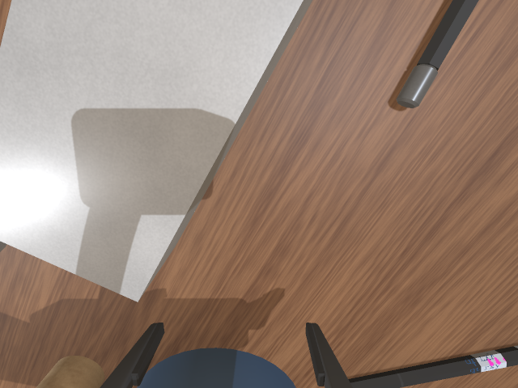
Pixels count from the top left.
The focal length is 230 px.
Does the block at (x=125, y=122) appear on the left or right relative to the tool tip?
Going by the photo, left.
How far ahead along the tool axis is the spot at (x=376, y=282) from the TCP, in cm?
Still 2.9 cm.
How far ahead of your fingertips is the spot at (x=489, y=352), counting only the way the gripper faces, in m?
Estimated 0.030 m.
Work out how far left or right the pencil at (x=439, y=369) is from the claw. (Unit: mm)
My estimate is 117 mm right.
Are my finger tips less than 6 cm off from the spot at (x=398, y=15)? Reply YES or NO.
NO
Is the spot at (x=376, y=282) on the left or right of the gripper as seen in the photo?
It's right for the spot at (x=376, y=282).
